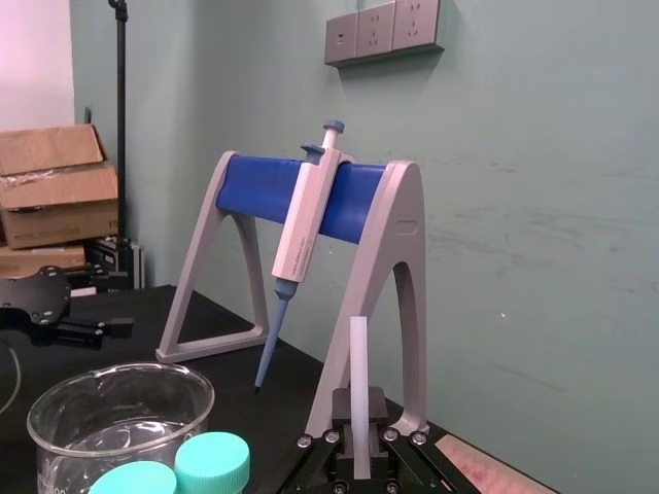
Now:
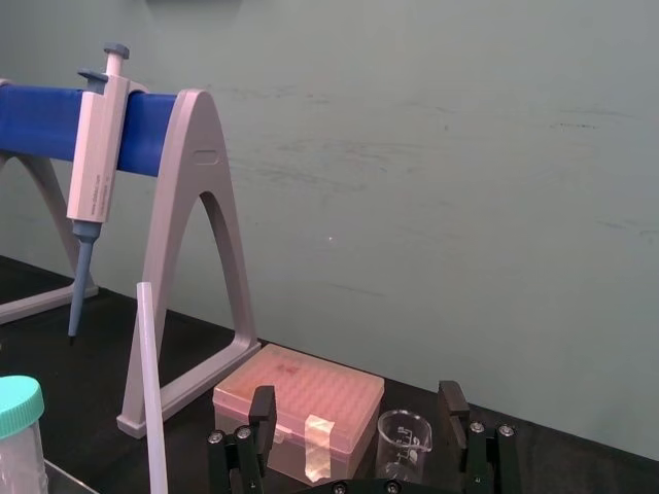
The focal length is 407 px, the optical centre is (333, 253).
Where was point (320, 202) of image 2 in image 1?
[496, 274]
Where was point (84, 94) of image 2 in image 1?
[303, 165]
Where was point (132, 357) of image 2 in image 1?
[311, 421]
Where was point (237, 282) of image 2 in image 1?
[415, 357]
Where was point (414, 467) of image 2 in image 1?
out of view
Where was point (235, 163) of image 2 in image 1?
hidden
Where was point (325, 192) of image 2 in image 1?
[503, 265]
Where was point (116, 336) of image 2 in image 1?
[286, 388]
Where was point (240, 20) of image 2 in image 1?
[427, 93]
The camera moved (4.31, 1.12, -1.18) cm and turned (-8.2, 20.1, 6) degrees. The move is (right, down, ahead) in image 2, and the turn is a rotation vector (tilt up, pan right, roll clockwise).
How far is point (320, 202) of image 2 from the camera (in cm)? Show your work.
Match in image 1: (496, 274)
Lens distortion: small
Corrected for the turn = (496, 274) rotated by (8.2, -20.1, -6) degrees = (344, 207)
Disparity in x = 344 - 320 = 24 px
Pixels from centre = 344 - 333 = 11 px
Depth = (focal length * move right - pixels from centre * move ahead) / disparity = (407 * 4.31 - 11 * (-1.18)) / 24 = (1754.17 - (-12.98)) / 24 = 1767.15 / 24 = 73.6 cm
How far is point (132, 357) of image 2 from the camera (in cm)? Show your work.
Match in image 1: (311, 421)
Lens distortion: small
Corrected for the turn = (311, 421) rotated by (8.2, -20.1, -6) degrees = (180, 375)
Disparity in x = 180 - 132 = 48 px
Pixels from centre = 180 - 333 = -153 px
Depth = (focal length * move right - pixels from centre * move ahead) / disparity = (407 * 4.31 - (-153) * (-1.18)) / 48 = (1754.17 - 180.54) / 48 = 1573.63 / 48 = 32.8 cm
